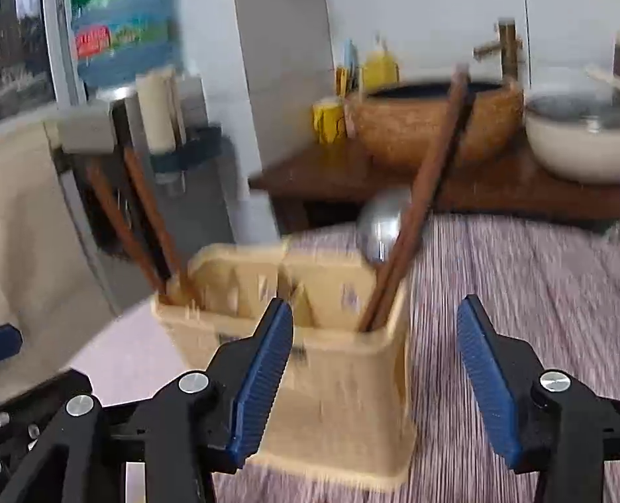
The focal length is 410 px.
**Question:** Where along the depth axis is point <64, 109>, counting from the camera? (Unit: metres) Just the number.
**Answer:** 0.940

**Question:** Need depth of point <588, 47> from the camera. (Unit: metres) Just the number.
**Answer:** 0.754

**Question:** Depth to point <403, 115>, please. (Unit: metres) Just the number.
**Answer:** 0.697

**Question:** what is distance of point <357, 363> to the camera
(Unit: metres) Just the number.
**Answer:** 0.182

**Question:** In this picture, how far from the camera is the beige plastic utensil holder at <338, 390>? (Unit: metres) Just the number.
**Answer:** 0.200

